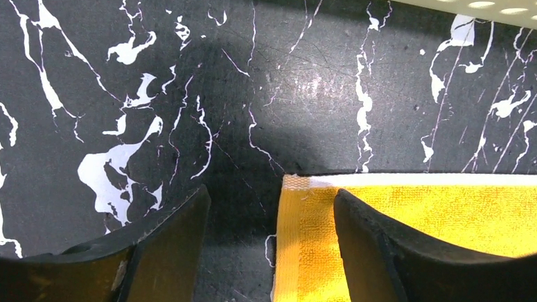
Q: What is the fingertip distance to the towel at <499, 214>? Roughly is fine.
A: around 0.13 m
